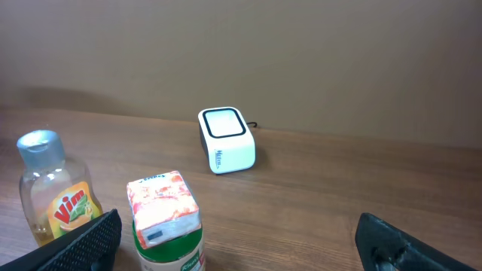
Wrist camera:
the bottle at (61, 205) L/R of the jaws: left
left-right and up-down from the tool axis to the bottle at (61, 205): 17 cm to the left, 9 cm down
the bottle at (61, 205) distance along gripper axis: 11 cm
